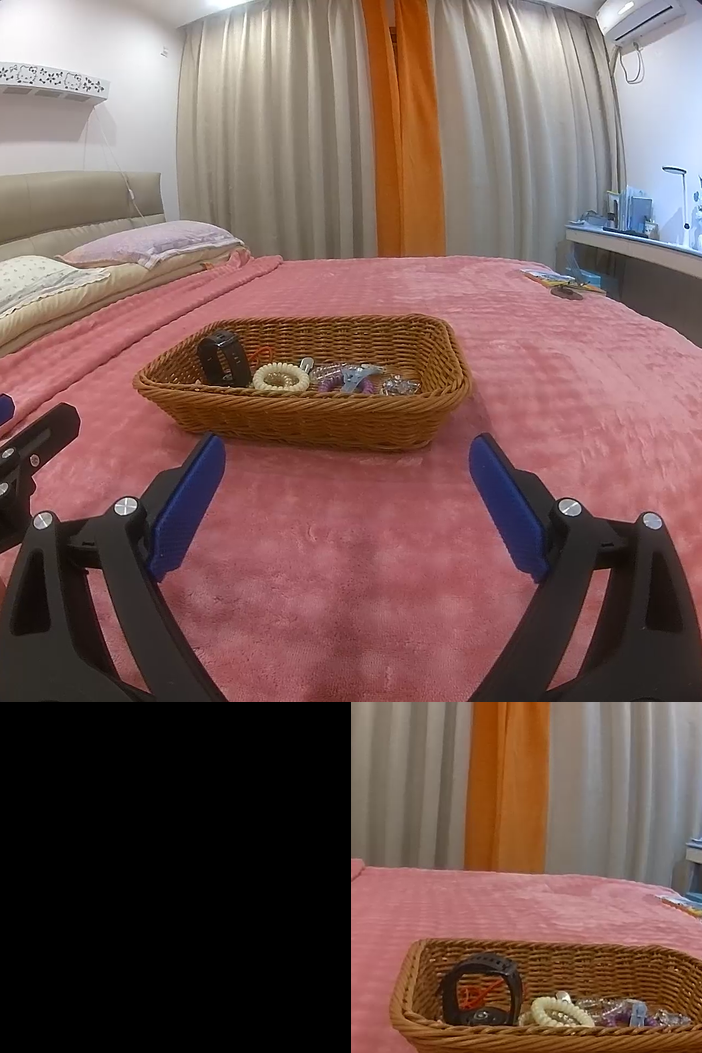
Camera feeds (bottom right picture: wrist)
The range from the camera to the spot at (617,744) is 2163 mm.
The depth of the spot at (443,908) is 812 mm.
Along the camera's viewing axis, the spot at (431,732) is 1943 mm out.
